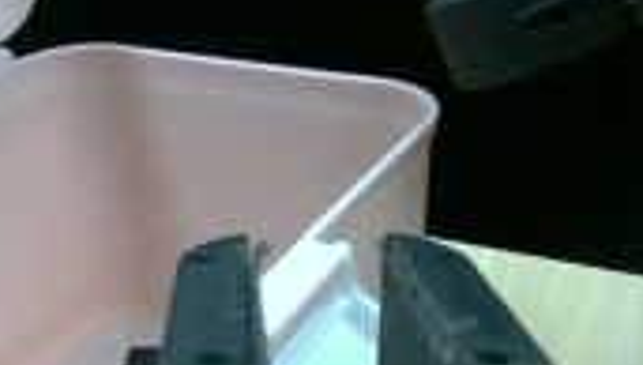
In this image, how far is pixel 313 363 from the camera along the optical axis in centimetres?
16.6

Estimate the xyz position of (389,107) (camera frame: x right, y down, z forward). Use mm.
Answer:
(20, -23, 260)

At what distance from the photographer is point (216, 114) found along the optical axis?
296 mm

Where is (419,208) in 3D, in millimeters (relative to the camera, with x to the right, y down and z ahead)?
(28, 8, 246)

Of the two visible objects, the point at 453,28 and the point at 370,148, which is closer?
the point at 453,28

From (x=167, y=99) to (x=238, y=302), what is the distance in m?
0.226

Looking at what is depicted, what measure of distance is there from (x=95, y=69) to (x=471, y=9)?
16.4 cm

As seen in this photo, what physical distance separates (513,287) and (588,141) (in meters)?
0.305

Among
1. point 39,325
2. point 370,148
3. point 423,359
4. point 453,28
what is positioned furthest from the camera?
point 39,325

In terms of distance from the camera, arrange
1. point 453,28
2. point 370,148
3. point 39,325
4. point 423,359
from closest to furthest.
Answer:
point 423,359, point 453,28, point 370,148, point 39,325

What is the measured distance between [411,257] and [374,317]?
8.4 centimetres

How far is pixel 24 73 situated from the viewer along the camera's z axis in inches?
11.59

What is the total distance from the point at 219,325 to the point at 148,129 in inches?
9.54

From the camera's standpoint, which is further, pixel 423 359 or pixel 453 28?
pixel 453 28

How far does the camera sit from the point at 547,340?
346 mm

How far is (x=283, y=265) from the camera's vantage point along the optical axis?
167 millimetres

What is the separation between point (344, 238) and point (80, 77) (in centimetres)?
16.3

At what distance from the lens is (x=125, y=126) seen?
318mm

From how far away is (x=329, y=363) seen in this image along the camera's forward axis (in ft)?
0.554

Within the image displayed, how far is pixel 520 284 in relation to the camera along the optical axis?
0.384 metres

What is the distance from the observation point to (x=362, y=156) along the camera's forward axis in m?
0.273

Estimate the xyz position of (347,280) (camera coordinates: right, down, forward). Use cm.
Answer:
(0.5, 2.1, 17.8)
